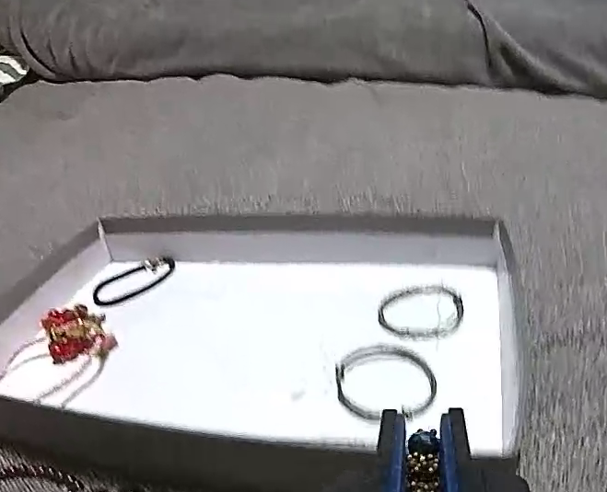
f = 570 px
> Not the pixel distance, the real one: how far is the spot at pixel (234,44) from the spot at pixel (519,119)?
49.3 centimeters
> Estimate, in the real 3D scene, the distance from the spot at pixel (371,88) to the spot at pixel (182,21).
41.5 centimeters
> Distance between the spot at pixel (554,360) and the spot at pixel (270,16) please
80.4 centimeters
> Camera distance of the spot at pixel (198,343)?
31.5 centimeters
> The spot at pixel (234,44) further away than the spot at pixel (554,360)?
Yes
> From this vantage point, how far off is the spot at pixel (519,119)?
62.1 centimeters
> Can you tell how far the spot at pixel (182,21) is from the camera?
96.1 centimeters
